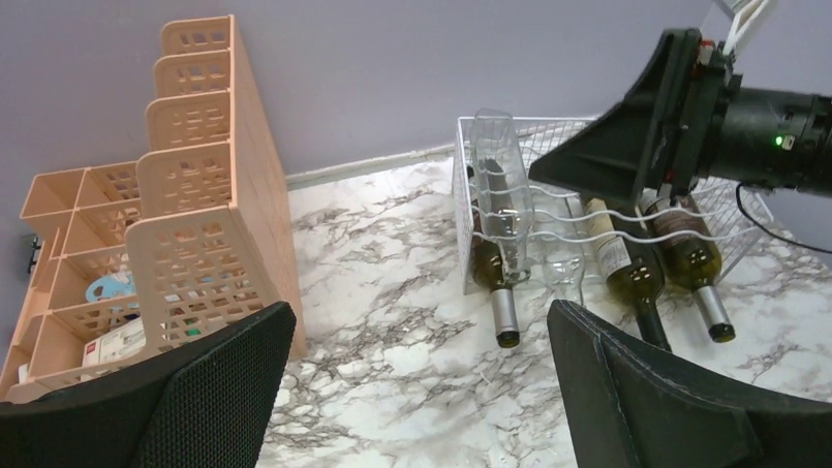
[request] After a horizontal flip of this photo, the gripper would be on which side of the olive-green wine bottle at (488, 274): left or right? Answer in JSON.
[reply] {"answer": "right"}
[request] Is the peach perforated plastic organizer at (175, 219) less or more of a hazard to an arm working on the right side of the view than to one on the left? Answer in JSON.
[reply] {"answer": "less"}
[request] Measuring x from the photo's centre, increasing to the left, is the peach perforated plastic organizer at (175, 219)'s horizontal error negative or positive? Answer in JSON.
[reply] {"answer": "positive"}
